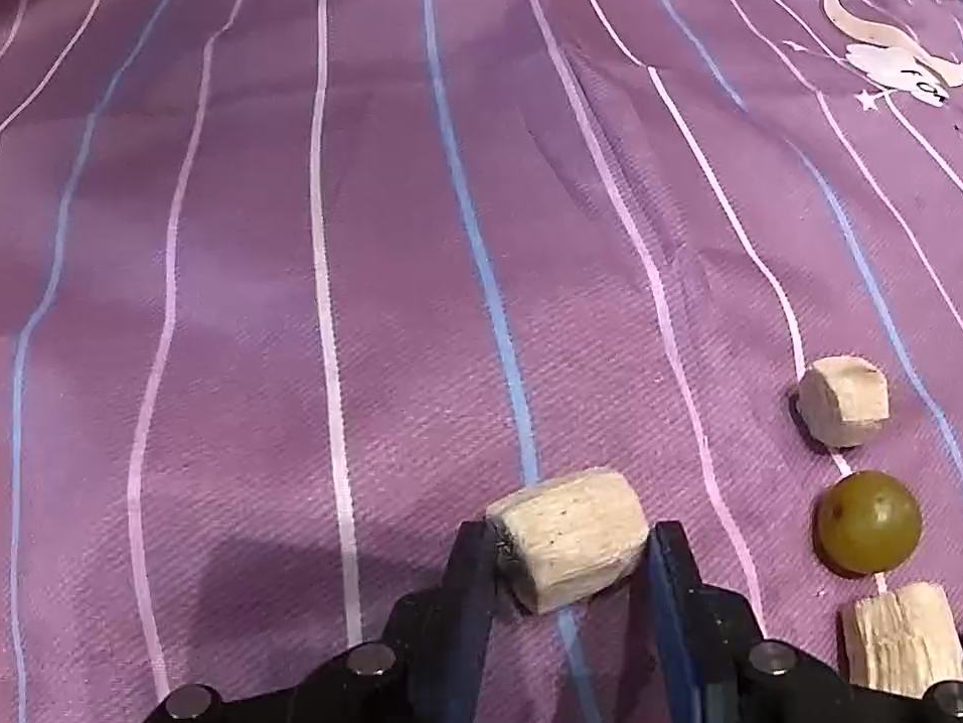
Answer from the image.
**In the wrist camera image, does the beige block @ (577,530) need to be moved right or left to be at the green grape?**
right

**Do you think the beige block @ (577,530) is narrow enough for the gripper fingers if they open to 4 centimeters?**
yes

